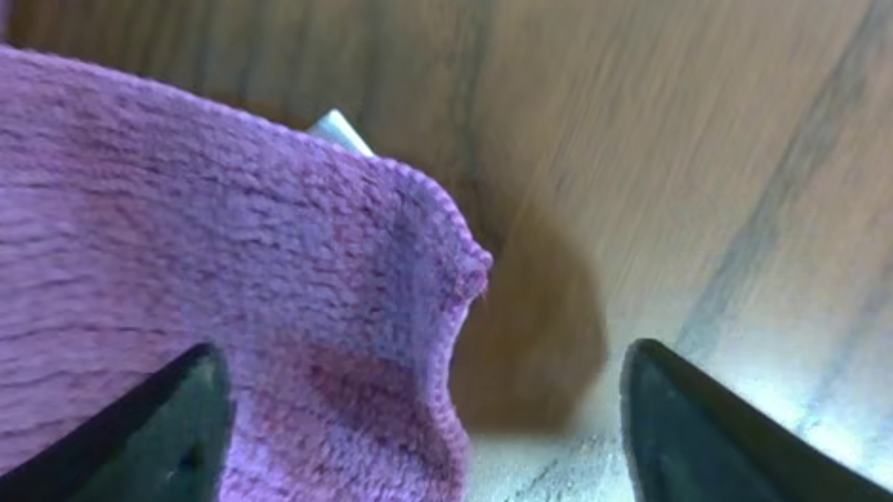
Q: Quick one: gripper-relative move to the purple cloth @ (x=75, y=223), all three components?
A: To get to the purple cloth: 51 mm to the left, 25 mm up and 8 mm forward.
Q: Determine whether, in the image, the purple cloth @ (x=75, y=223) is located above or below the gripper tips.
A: In the image, the purple cloth @ (x=75, y=223) is above the gripper tips.
